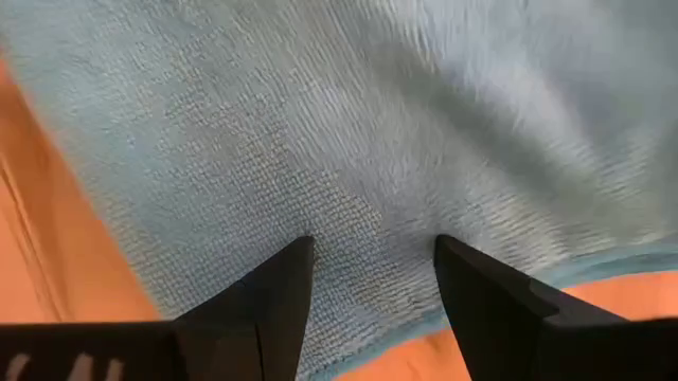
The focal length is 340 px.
Input: Estimate the real-world distance between the point at (185, 123) and the point at (156, 72).
a. 3.6cm
b. 1.6cm
Output: b
Input: From where this photo was taken, how far away is the point at (70, 166)?
a. 10.5cm
b. 6.2cm
Output: a
Input: What is the distance between the camera and the point at (156, 72)?
a. 10.0cm
b. 6.9cm
Output: a
Input: Quick one: depth of the point at (39, 199)?
a. 5.8cm
b. 10.8cm
c. 3.1cm
Output: b
Input: i need the depth for the point at (543, 115)
a. 4.8cm
b. 7.1cm
c. 10.5cm
Output: c
Input: please estimate depth for the point at (653, 25)
a. 21.1cm
b. 10.0cm
Output: b
Input: What distance is the point at (351, 111) from the camera at?
a. 10.4cm
b. 20.8cm
c. 14.7cm
d. 29.5cm
Output: a
